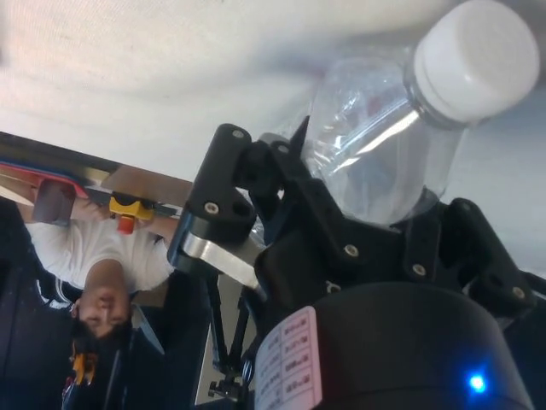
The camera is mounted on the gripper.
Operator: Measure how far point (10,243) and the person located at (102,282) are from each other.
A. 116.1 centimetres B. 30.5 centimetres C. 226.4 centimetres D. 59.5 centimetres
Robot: A.
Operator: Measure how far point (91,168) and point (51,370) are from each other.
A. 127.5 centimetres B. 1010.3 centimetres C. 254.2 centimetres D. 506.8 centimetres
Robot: C.
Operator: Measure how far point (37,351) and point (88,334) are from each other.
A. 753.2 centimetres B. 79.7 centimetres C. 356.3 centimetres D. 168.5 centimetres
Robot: D.
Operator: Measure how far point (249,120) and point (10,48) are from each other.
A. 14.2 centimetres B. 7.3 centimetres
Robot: A.
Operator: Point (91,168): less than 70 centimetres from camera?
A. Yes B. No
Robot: B.
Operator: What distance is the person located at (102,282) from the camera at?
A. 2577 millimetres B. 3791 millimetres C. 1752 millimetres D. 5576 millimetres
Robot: C.
